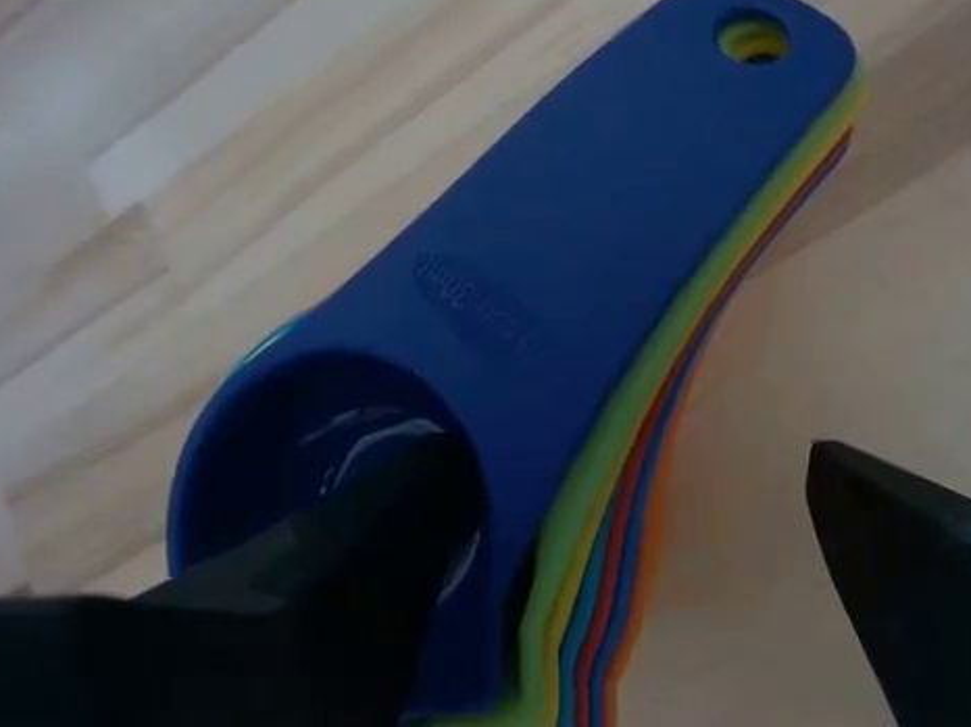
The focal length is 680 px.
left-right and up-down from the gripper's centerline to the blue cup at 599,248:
left: 0.01 meters, up: 0.04 meters
